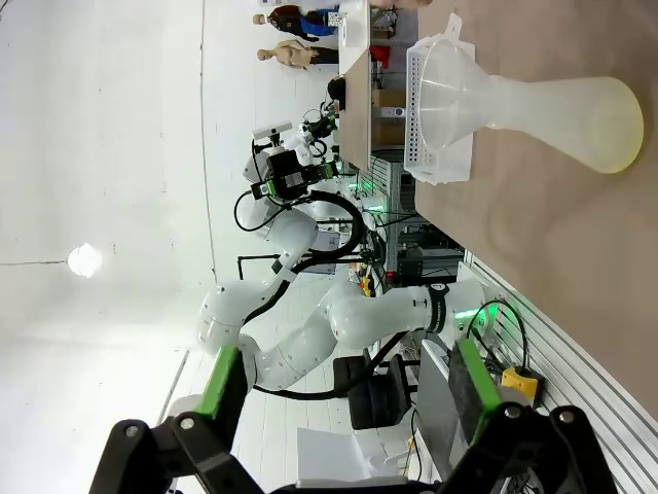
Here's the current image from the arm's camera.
The camera sees the flask at (555, 103) at a depth of 0.26 metres.
A string stretched from the flask at (555, 103) to the point at (74, 454) would measure 3.38 metres.
The camera is separated from the point at (151, 317) by 4.11 metres.
Relative to the camera, the point at (129, 286) sits at a depth of 4.54 metres.
The z-distance from the camera to the point at (536, 172) is 0.46 metres.
The camera sees the point at (473, 424) at a depth of 0.10 metres.
